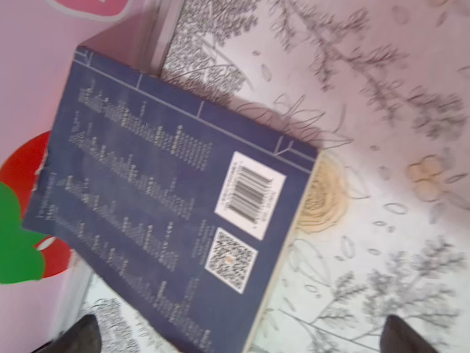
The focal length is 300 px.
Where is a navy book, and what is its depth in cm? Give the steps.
Location: (172, 186)
Edges: (120, 295), (204, 100)
Size in pixels = √((204 - 120)² + (295 - 100)²) = 212 px
Real size ≈ 13.3 cm
Depth = focal length × real size / size in pixels = 300 × 13.3 / 212 = 18.8 cm
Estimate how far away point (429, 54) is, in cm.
11.8
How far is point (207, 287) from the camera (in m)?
0.17
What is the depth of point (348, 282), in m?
0.14
